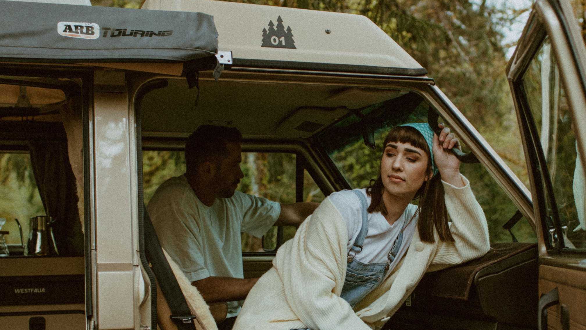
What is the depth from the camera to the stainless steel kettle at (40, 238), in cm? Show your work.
Opposite edges: (43, 215), (43, 256)
Physical span across the line of sight ≈ 20.2 cm
Apparent span = 256 - 215 = 41 px
Focal length ≈ 820 px
Depth = focal length * physical span / apparent span = 820 * 20.2 / 41 = 404.0 cm
